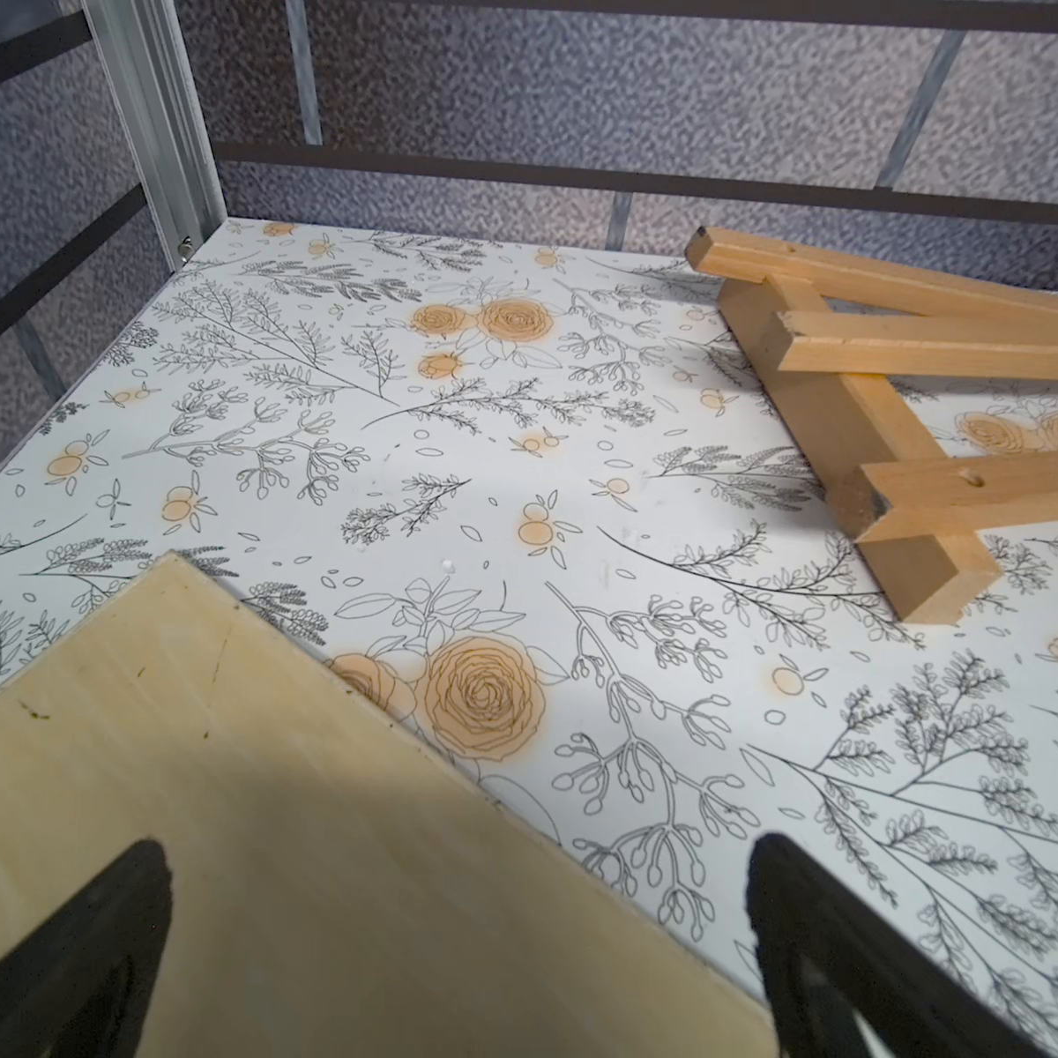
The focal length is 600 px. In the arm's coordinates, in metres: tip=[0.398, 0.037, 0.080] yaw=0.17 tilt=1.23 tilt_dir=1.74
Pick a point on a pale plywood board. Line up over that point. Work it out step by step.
Pale plywood board: at (381, 923)
Spot straight below the gripper: (452, 943)
Offset right in the image ≈ -0.017 m
Offset up in the image ≈ 0.004 m
Image right, in the arm's axes = (cos(yaw), sin(yaw)) = (cos(0.17), sin(0.17)) = (0.986, 0.169)
Image up, in the arm's axes = (-sin(yaw), cos(yaw)) = (-0.169, 0.986)
Move = offset right · image right + offset up · image up = -0.017 · (0.986, 0.169) + 0.004 · (-0.169, 0.986) = (-0.017, 0.001) m
New position = tip + move = (0.398, 0.037) + (-0.017, 0.001) = (0.381, 0.038) m
Distance to move = √((-0.017)² + 0.001²) = 0.017 m
Lined up already (within 0.02 m)? 0.017 < 0.02, so yes
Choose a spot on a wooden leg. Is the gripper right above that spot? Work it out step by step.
Wooden leg: at (851, 420)
Spot straight below the gripper: (452, 943)
Offset right in the image ≈ 0.152 m
Offset up in the image ≈ 0.152 m
Image right, in the arm's axes = (cos(yaw), sin(yaw)) = (cos(0.17), sin(0.17)) = (0.986, 0.169)
Image up, in the arm's axes = (-sin(yaw), cos(yaw)) = (-0.169, 0.986)
Move = offset right · image right + offset up · image up = 0.152 · (0.986, 0.169) + 0.152 · (-0.169, 0.986) = (0.124, 0.176) m
New position = tip + move = (0.398, 0.037) + (0.124, 0.176) = (0.522, 0.213) m
Distance to move = √(0.124² + 0.176²) = 0.215 m
Lined up (within 0.02 m)? 0.215 ≥ 0.02, so no
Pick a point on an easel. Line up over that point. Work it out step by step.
Easel: at (915, 501)
Spot straight below the gripper: (452, 943)
Offset right in the image ≈ 0.137 m
Offset up in the image ≈ 0.097 m
Image right, in the arm's axes = (cos(yaw), sin(yaw)) = (cos(0.17), sin(0.17)) = (0.986, 0.169)
Image up, in the arm's axes = (-sin(yaw), cos(yaw)) = (-0.169, 0.986)
Move = offset right · image right + offset up · image up = 0.137 · (0.986, 0.169) + 0.097 · (-0.169, 0.986) = (0.119, 0.119) m
New position = tip + move = (0.398, 0.037) + (0.119, 0.119) = (0.517, 0.156) m
Distance to move = √(0.119² + 0.119²) = 0.168 m
Lined up already (within 0.02 m)? 0.168 ≥ 0.02, so no
